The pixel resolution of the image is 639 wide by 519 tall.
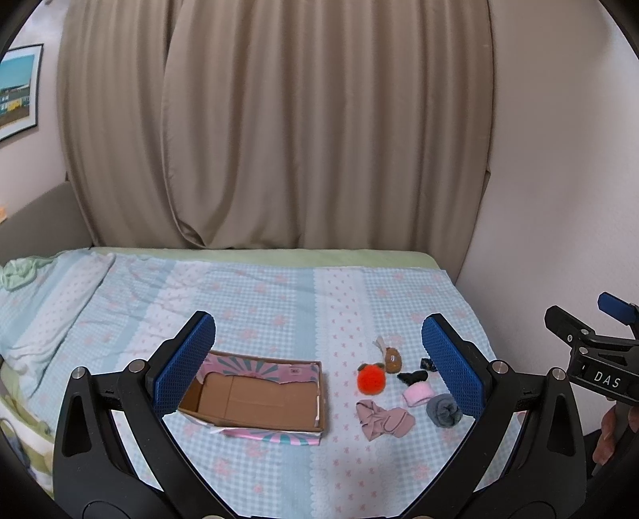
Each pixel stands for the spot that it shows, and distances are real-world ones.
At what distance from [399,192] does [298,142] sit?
0.44 m

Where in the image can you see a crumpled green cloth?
[18,274]

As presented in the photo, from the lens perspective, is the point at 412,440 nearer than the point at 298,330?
Yes

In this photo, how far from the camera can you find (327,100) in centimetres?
70.7

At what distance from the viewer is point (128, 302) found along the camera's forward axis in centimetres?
80.6

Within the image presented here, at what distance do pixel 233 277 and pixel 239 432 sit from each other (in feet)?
2.17

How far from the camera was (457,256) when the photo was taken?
3.426ft

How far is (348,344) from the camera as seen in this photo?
69.6 centimetres

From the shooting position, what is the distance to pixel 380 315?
2.577 ft

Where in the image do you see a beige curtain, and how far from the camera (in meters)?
(280, 132), 0.780 meters

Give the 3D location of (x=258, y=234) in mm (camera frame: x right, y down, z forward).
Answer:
(-259, -70, 1025)

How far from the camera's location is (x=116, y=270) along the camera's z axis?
96.0cm

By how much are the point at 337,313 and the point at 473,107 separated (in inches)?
35.58

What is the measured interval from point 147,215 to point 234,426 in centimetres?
96.1

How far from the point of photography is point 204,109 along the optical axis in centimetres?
69.8

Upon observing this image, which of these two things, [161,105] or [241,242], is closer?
[161,105]

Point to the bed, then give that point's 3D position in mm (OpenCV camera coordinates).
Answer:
[280, 296], at (-146, 166, 885)

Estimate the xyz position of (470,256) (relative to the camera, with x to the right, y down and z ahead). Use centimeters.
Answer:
(71.5, 3.0, 102.1)

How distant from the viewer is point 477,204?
888 mm

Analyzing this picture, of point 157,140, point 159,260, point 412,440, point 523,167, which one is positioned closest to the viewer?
point 412,440
